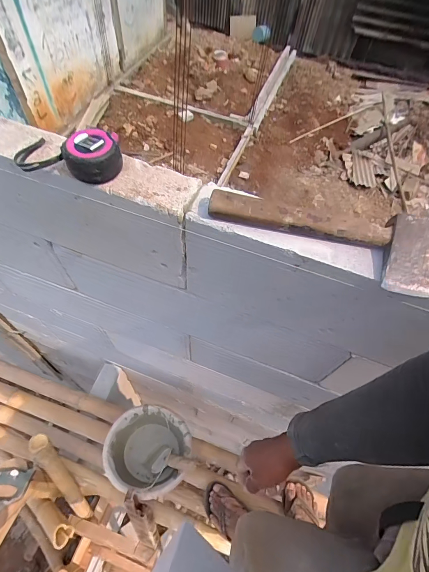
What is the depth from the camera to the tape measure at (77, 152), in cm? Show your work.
Edge pixels: (19, 150), (121, 170)
Real span across the view ≈ 13.6 cm
Span in pixels = √((121 − 19)² + (170 − 150)²) = 104 px
Focal length ≈ 320 px
Distance = focal length × real span ÷ span in pixels = 320 × 13.6 ÷ 104 = 41.8 cm
